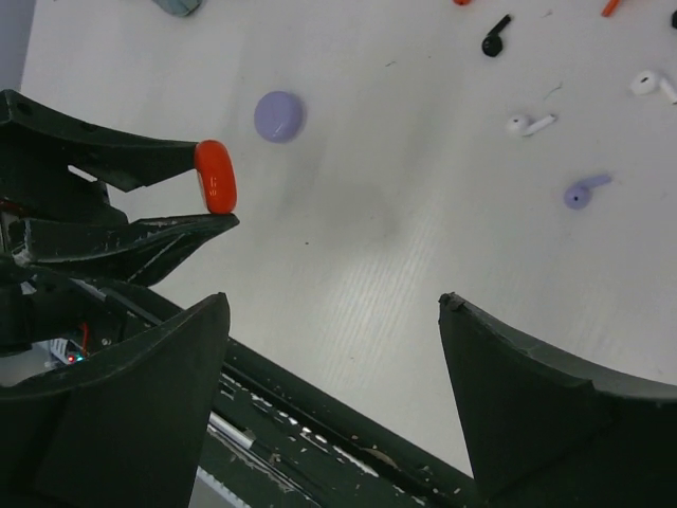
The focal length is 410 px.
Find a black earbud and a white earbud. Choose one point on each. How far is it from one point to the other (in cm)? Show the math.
Black earbud: pixel (492, 44), depth ≈ 32.0 cm
White earbud: pixel (520, 127), depth ≈ 31.0 cm
Gap across the image ≈ 7.0 cm
Depth gap = 32.0 − 31.0 = 1.0 cm
Distance = √(gap across the image² + depth gap²) = √(7.0² + 1.0²) = 7.1 cm
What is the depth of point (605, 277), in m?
0.292
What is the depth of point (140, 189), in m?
0.510
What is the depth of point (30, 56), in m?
0.621
